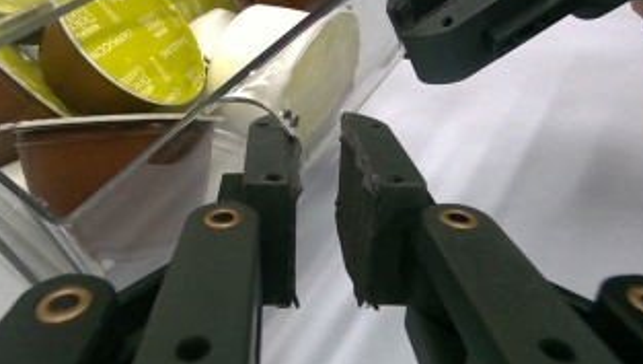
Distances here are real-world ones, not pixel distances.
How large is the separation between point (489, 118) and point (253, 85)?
18.9 cm

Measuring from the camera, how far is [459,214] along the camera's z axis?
7.3 centimetres

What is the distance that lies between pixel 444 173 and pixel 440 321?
0.16 m

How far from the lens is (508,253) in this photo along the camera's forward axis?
6.4 cm

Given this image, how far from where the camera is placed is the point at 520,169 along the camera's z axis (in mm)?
231

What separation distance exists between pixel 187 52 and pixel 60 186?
0.06 meters

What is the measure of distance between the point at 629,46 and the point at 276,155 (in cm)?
32.3

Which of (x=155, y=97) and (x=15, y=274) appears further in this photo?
(x=15, y=274)

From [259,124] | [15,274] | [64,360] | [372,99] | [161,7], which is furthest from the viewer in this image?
[372,99]

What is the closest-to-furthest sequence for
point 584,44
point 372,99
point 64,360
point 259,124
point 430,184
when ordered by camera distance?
point 64,360 → point 259,124 → point 430,184 → point 372,99 → point 584,44

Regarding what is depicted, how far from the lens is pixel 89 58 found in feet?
0.33

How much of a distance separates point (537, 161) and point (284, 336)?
6.20 inches

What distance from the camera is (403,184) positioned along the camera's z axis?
74 millimetres

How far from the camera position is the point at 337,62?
118 millimetres

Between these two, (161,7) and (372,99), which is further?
(372,99)

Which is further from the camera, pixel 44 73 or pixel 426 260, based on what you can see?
pixel 44 73

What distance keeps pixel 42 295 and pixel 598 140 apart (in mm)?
273

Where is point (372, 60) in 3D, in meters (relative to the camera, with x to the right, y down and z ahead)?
(0.016, -0.039, 0.142)

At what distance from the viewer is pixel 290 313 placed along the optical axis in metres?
0.17

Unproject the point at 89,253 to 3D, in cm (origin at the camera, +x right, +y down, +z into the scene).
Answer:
(-3.7, 1.2, 6.9)

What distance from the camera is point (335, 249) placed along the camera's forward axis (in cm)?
18.9

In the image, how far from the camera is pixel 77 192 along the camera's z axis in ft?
0.32

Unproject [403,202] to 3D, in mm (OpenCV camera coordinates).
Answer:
(13, 3, 75)
